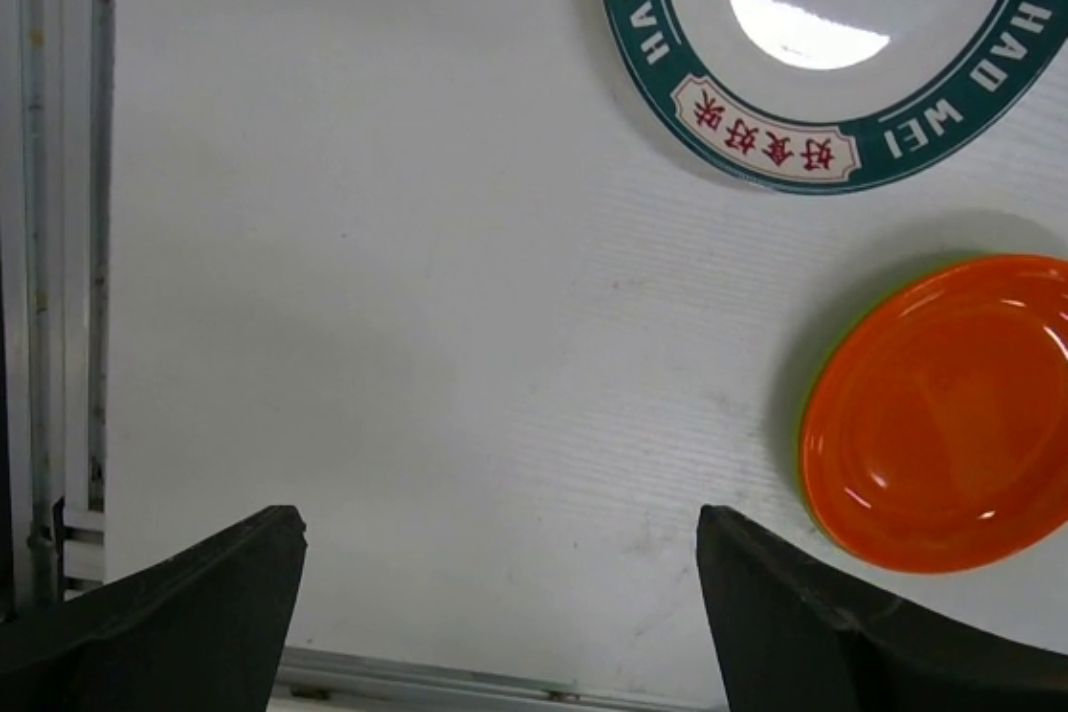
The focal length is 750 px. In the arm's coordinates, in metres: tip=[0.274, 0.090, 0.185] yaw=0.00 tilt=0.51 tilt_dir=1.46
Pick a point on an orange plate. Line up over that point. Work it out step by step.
Orange plate: at (967, 418)
Where the gripper would land: (483, 321)
Offset right in the picture ≈ 0.218 m
Offset up in the picture ≈ -0.048 m
Picture right, in the arm's axes = (cos(yaw), sin(yaw)) = (cos(0.00), sin(0.00)) = (1.000, 0.000)
Picture up, in the arm's axes = (-sin(yaw), cos(yaw)) = (0.000, 1.000)
Move = offset right × picture right + offset up × picture up = 0.218 × (1.000, 0.000) + (-0.048) × (0.000, 1.000) = (0.218, -0.048) m
Target = tip + move = (0.274, 0.090) + (0.218, -0.048) = (0.492, 0.042) m
Distance to move = √(0.218² + (-0.048)²) = 0.223 m
Already lined up (within 0.02 m)? 0.223 ≥ 0.02, so no
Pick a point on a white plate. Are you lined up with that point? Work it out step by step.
White plate: at (839, 79)
Where the gripper would land: (483, 321)
Offset right in the picture ≈ 0.134 m
Offset up in the picture ≈ 0.091 m
Picture right, in the arm's axes = (cos(yaw), sin(yaw)) = (cos(0.00), sin(0.00)) = (1.000, 0.000)
Picture up, in the arm's axes = (-sin(yaw), cos(yaw)) = (0.000, 1.000)
Move = offset right × picture right + offset up × picture up = 0.134 × (1.000, 0.000) + 0.091 × (0.000, 1.000) = (0.134, 0.091) m
Target = tip + move = (0.274, 0.090) + (0.134, 0.091) = (0.408, 0.181) m
Distance to move = √(0.134² + 0.091²) = 0.162 m
Lined up (within 0.02 m)? 0.162 ≥ 0.02, so no
